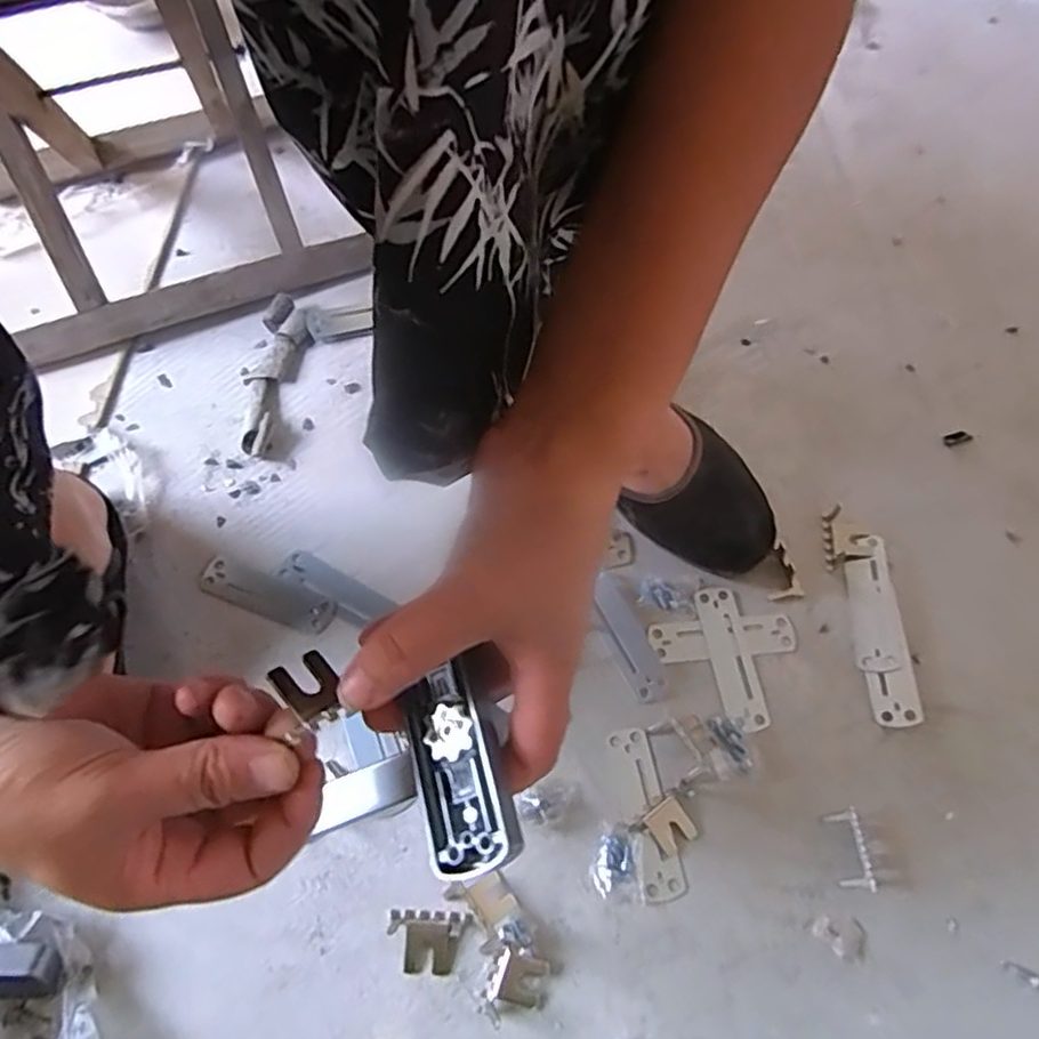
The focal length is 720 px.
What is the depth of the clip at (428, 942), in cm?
40.2
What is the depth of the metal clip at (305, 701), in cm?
26.0
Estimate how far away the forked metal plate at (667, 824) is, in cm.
42.4
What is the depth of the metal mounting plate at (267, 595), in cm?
49.5
